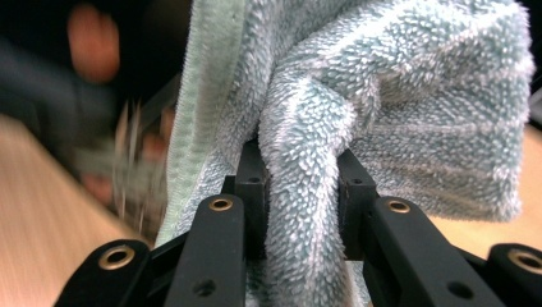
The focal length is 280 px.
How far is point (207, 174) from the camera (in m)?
0.096
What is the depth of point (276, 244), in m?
0.073
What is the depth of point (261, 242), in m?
0.075
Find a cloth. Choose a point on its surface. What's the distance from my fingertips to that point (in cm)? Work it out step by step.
Where the fingertips would meet: at (292, 169), depth ~ 11.2 cm
Cloth: at (358, 96), depth ~ 8.4 cm
Forward = object depth - fingertip depth = 8.4 - 11.2 = -2.8 cm
Right of the fingertips ~ 1.8 cm
Down from the fingertips ~ -2.4 cm
Straight-line distance = sqrt(forward**2 + right**2 + down**2) = sqrt((-2.8)**2 + 1.8**2 + (-2.4)**2) = 4.1 cm
